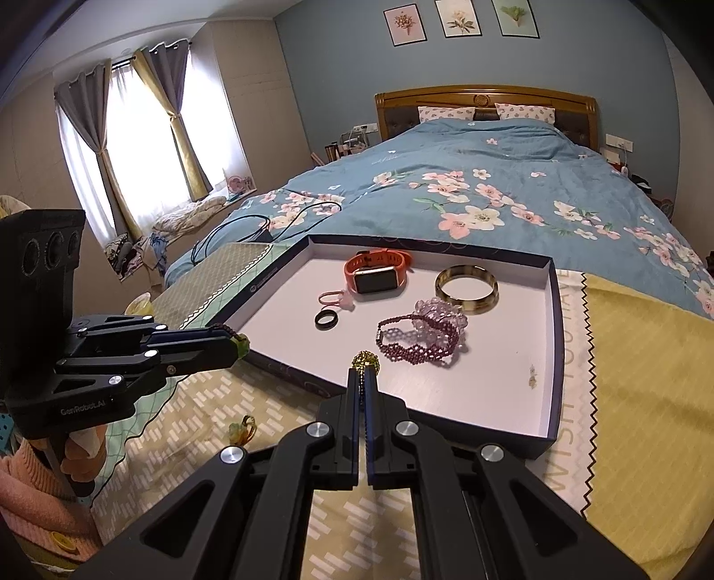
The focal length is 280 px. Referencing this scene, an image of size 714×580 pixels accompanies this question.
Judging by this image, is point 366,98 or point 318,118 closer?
point 366,98

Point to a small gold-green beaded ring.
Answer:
(366, 359)

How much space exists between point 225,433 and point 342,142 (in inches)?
108.04

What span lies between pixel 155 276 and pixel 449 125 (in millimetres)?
2346

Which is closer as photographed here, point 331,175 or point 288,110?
point 331,175

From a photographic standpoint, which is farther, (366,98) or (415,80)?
(366,98)

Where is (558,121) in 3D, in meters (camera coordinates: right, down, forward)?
(1.351, -1.271, 1.140)

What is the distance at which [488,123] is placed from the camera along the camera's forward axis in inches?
53.31

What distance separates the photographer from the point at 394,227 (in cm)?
51.0

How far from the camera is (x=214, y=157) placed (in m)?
2.095

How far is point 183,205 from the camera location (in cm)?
200.2

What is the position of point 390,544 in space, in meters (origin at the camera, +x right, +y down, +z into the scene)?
(0.017, 0.128, 0.107)

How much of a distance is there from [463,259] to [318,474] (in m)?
0.250

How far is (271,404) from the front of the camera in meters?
0.198

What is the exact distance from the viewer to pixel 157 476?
0.150 m

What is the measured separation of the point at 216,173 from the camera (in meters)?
2.201

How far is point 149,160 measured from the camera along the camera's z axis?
1581mm

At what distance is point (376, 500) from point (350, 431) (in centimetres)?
8.7
